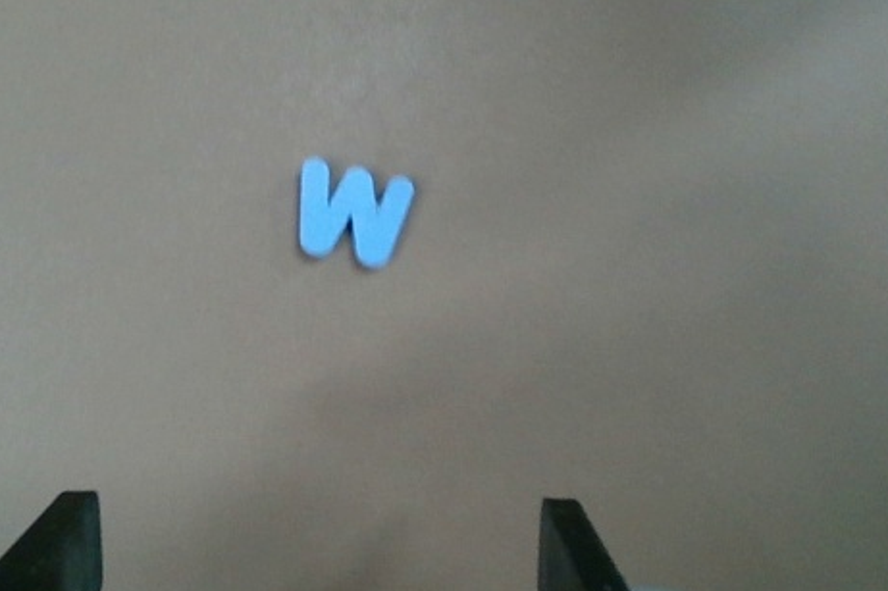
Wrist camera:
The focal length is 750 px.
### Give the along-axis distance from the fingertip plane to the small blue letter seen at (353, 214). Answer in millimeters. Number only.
92

